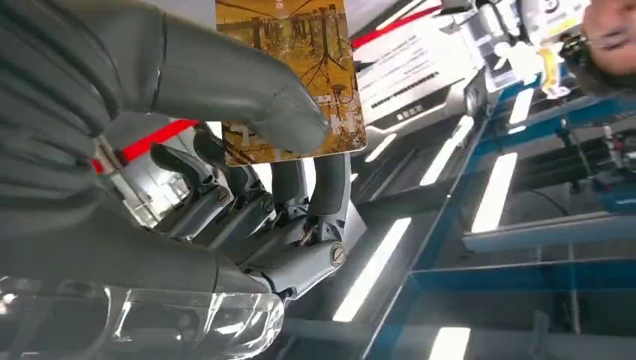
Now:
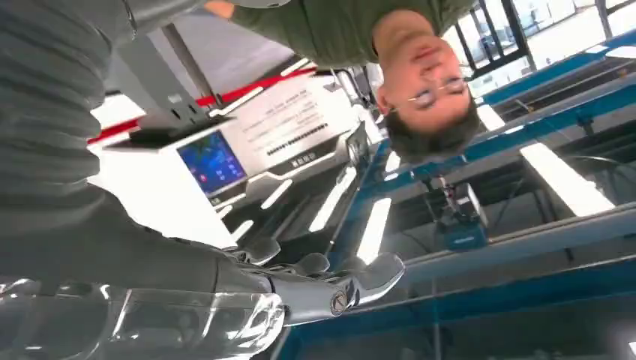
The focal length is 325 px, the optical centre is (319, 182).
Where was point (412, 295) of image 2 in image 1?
[544, 257]
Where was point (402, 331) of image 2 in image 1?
[532, 294]
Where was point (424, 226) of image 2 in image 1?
[559, 185]
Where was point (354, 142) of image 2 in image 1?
[473, 91]
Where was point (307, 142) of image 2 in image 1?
[414, 93]
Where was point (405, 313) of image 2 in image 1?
[537, 276]
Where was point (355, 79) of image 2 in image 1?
[501, 11]
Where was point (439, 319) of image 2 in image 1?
[577, 288]
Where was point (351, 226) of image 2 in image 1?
[468, 182]
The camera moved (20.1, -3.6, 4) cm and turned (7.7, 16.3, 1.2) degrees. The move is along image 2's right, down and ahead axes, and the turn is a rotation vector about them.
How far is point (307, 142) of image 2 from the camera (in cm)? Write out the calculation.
In image 1: (414, 93)
Lens distortion: small
Without the rotation = (414, 93) rotated by (-7.7, -16.3, -1.2) degrees = (316, 140)
Shift in x = 316 − 307 = 9 px, too small to triangulate
Estimated depth ≈ 619.8 cm
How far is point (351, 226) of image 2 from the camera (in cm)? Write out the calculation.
In image 1: (468, 182)
Lens distortion: small
Without the rotation = (468, 182) rotated by (-7.7, -16.3, -1.2) degrees = (368, 222)
Shift in x = 368 − 351 = 17 px
Pixels from centre = 368 − 319 = 49 px
Depth = (focal length × move right − pixels from centre × move ahead) ÷ shift = (325 × 20.1 − 49 × 4) ÷ 17 = (6532.5 − 196) ÷ 17 = 6336.5 ÷ 17 = 372.7 cm
